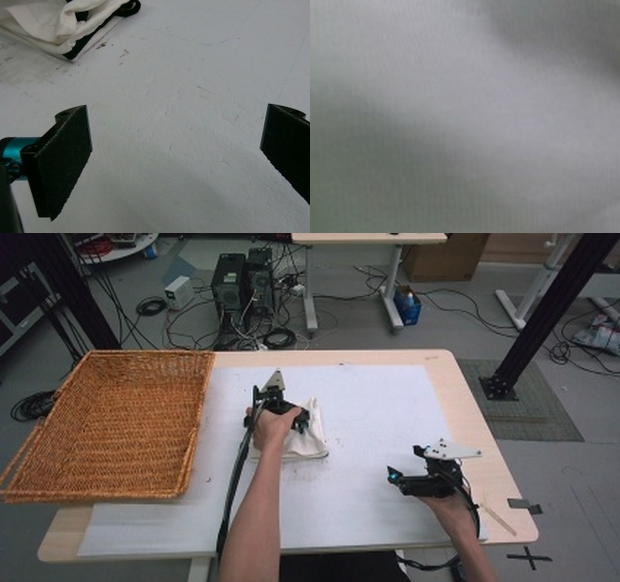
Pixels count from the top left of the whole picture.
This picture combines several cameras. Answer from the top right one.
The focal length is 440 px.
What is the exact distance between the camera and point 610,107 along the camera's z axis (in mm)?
86

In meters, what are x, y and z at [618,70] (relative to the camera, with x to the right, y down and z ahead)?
(0.030, -0.009, 0.084)

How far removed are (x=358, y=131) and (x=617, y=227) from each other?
0.055 meters

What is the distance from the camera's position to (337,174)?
85 mm

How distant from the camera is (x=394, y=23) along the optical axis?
0.265ft

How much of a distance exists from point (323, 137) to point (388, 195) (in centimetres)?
1.6

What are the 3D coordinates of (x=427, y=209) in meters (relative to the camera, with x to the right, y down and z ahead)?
(-0.007, 0.018, 0.088)

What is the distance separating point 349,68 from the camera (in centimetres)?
8.1

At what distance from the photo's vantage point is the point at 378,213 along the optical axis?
3.44 inches

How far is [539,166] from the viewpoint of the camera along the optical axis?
86mm

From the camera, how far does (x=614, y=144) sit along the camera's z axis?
8.7 cm

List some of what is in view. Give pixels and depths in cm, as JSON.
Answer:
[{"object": "cloth", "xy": [515, 90], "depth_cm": 8.5}]

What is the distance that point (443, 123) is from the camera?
0.084 metres

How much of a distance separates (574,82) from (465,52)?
0.072 ft
